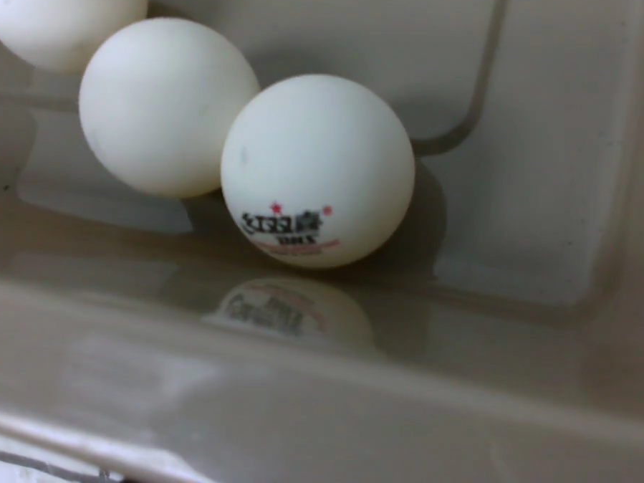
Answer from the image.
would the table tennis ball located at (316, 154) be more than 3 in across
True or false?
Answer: False
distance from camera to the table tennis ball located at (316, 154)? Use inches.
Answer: The camera is 4.6 in from the table tennis ball located at (316, 154).
